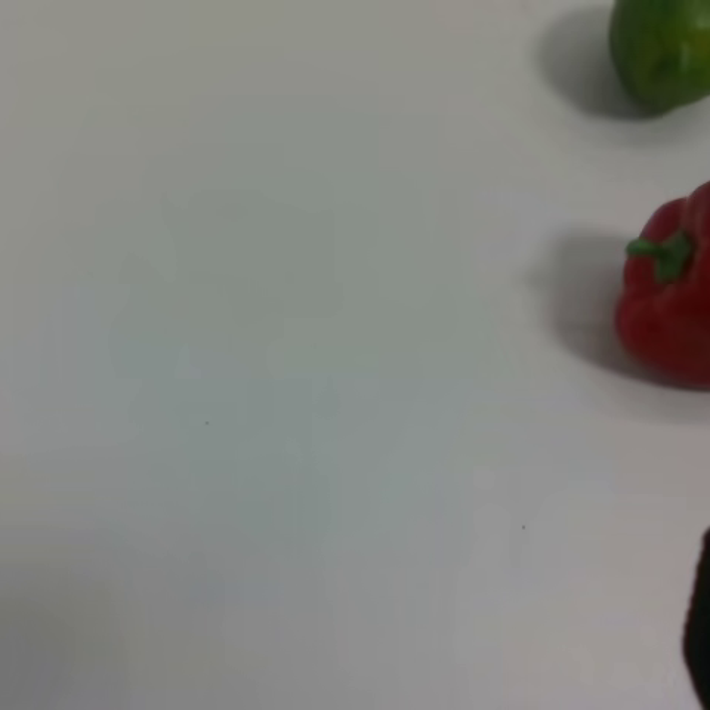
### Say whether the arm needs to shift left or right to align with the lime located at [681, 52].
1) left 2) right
2)

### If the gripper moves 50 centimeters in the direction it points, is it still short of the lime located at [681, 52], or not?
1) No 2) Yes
1)

